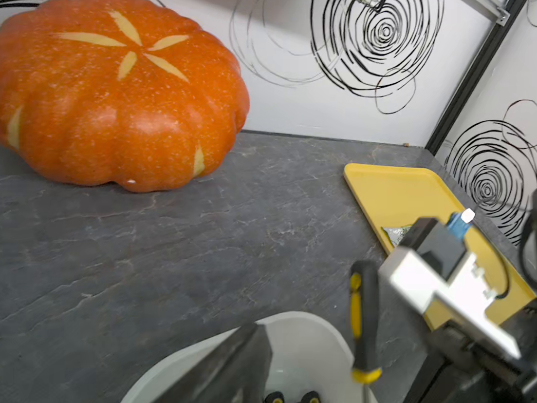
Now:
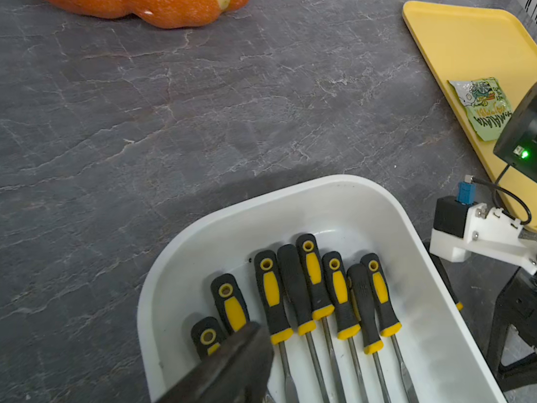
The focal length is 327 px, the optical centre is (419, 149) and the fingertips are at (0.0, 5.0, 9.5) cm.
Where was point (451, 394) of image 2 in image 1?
out of view
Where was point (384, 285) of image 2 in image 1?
out of view
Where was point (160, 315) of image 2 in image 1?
out of view
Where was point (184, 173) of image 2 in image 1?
[136, 323]
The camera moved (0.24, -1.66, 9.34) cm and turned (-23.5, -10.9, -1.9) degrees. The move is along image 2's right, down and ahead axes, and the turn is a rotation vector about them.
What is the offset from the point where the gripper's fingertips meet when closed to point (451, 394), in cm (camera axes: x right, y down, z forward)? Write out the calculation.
In image 1: out of view, so can't triangulate
Depth by eye: about 24.2 cm
Right of the camera: about 2.3 cm
Down from the camera: about 17.0 cm
From the fingertips = (right, down, depth) - fingertips = (2.3, 17.0, 24.2) - (0.0, 5.0, 9.5) = (2.3, 12.0, 14.7) cm
Between the fingers? no
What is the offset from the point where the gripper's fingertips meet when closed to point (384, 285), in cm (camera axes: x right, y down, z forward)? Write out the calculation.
In image 1: out of view, so can't triangulate
Depth by eye: about 26.6 cm
Right of the camera: about -2.9 cm
Down from the camera: about 10.4 cm
From the fingertips = (right, down, depth) - fingertips = (-2.9, 10.4, 26.6) - (0.0, 5.0, 9.5) = (-2.9, 5.4, 17.1) cm
Between the fingers? no
